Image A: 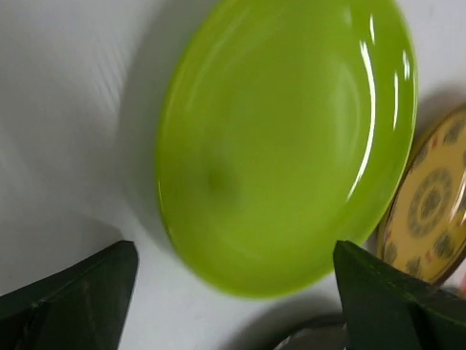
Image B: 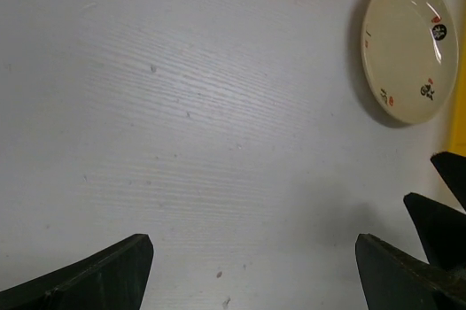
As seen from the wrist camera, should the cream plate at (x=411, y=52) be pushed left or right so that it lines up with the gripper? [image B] left
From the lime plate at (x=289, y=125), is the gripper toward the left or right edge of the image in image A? left
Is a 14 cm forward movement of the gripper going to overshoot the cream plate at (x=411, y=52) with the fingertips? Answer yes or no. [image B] No.
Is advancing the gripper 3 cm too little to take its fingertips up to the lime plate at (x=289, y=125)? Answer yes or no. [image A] Yes.
